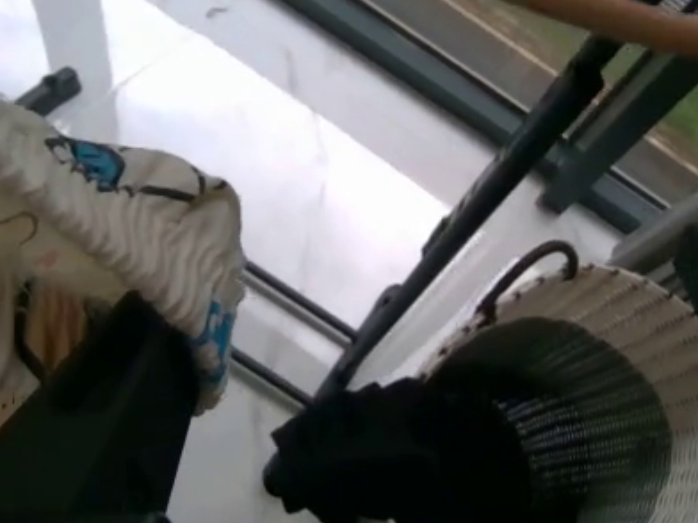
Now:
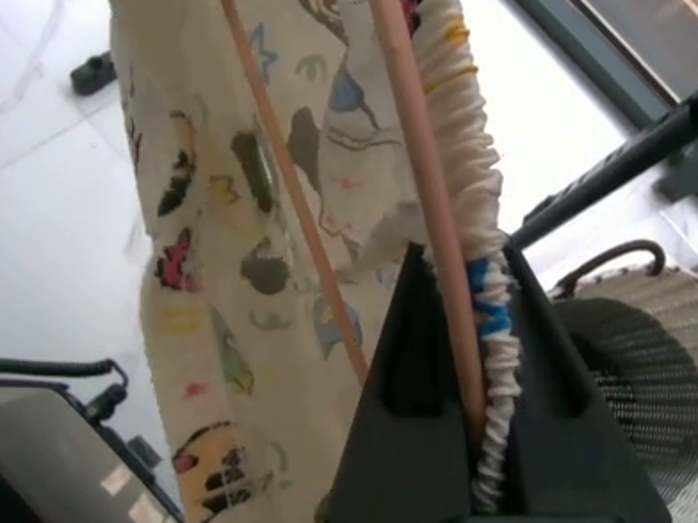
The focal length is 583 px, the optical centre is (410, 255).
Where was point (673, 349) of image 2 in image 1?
[607, 353]
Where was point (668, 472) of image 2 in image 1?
[636, 484]
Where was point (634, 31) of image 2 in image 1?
[480, 60]
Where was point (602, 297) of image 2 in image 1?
[524, 317]
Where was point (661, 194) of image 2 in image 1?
[546, 208]
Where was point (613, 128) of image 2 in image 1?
[484, 156]
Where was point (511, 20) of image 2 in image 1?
[361, 70]
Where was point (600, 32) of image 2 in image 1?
[449, 67]
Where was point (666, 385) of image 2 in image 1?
[608, 393]
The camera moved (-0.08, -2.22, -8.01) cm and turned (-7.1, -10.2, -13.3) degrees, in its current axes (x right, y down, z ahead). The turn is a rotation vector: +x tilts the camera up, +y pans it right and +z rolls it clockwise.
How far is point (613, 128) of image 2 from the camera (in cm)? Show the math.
Match in image 1: (484, 156)
Lens distortion: small
Without the rotation = (484, 156) rotated by (7.1, 10.2, 13.3) degrees = (628, 108)
Parallax in y = 108 - 128 = -20 px
Pixels from centre = 108 - 255 = -147 px
Depth = (focal length * move down - pixels from centre * move ahead) / parallax = (583 * (-2.22) - (-147) * (-8.01)) / (-20) = (-1294.26 - 1177.47) / (-20) = -2471.73 / (-20) = 123.6 cm
